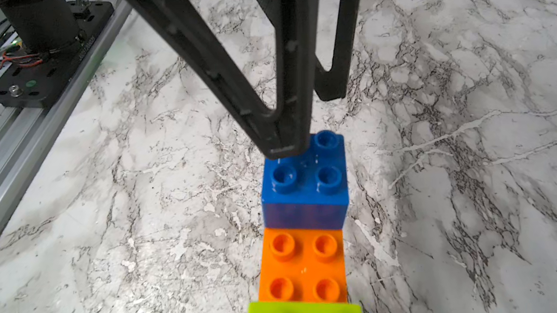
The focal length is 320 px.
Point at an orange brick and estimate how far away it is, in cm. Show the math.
Location: (303, 272)
Opposite edges: (262, 264), (345, 266)
Apparent size = sqrt((345 - 262)^2 + (266 - 264)^2) = 83 px
True size: about 2.9 cm
Depth = focal length * true size / apparent size = 320 * 2.9 / 83 = 11.2 cm
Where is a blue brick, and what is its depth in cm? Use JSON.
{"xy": [306, 197], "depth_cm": 11.1}
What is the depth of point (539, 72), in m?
0.404
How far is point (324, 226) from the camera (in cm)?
11.8
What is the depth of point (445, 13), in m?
0.483
